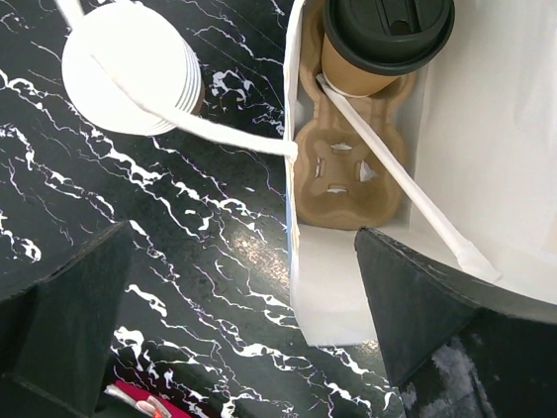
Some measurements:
Operator: Which would a tape measure from the camera show a bigger reading for, the brown pulp carrier @ (339, 165) or the white stick @ (419, 197)?
Robot: the brown pulp carrier
Operator: If a background remover erased everything farther away than the nearer of the brown pulp carrier @ (339, 165) and the white stick @ (419, 197), would the brown pulp carrier @ (339, 165) be erased?
Robot: yes
